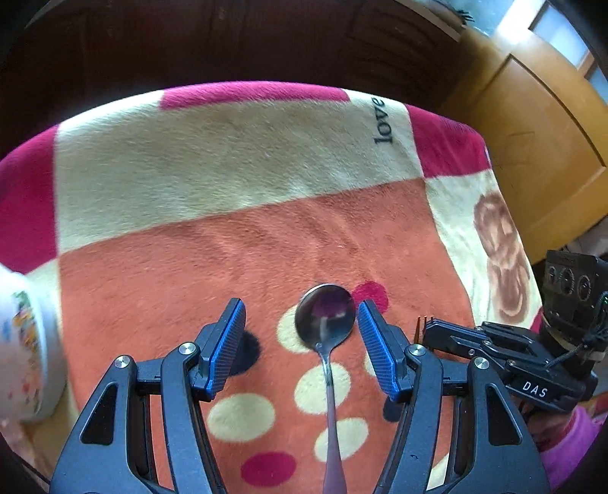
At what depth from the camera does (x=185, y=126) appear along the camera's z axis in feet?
0.441

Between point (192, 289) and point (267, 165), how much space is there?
10.2cm

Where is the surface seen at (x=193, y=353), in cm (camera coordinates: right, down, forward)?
(-3.9, 3.8, 7.3)

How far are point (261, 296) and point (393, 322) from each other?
0.320 ft

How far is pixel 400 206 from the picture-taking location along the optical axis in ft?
0.679

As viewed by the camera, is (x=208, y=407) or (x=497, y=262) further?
(x=497, y=262)

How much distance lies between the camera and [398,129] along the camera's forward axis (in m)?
0.208

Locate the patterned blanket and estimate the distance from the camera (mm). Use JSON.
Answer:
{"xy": [228, 171], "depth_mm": 154}

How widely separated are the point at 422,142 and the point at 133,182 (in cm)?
28.5

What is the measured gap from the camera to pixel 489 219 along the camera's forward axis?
0.268 m

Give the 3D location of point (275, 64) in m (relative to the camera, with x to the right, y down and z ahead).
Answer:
(-0.089, -0.652, 0.633)

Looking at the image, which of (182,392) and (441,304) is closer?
(182,392)

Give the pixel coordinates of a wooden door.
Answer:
[532, 125]

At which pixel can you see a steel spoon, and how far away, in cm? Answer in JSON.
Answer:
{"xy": [325, 315], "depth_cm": 13.7}

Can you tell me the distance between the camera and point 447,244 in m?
0.214

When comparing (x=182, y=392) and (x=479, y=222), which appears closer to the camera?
(x=182, y=392)

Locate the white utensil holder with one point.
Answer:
[23,350]

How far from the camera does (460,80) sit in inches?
25.19

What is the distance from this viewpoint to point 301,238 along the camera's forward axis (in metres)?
0.167

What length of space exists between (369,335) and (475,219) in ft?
0.888

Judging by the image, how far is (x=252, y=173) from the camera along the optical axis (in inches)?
6.33
